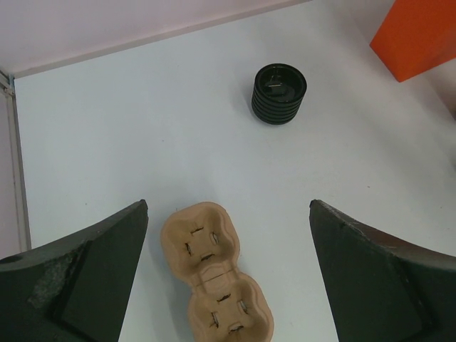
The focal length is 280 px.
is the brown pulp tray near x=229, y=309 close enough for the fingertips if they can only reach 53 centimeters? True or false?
True
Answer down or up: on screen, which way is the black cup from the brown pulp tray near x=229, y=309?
up
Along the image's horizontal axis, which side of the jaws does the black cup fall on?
right
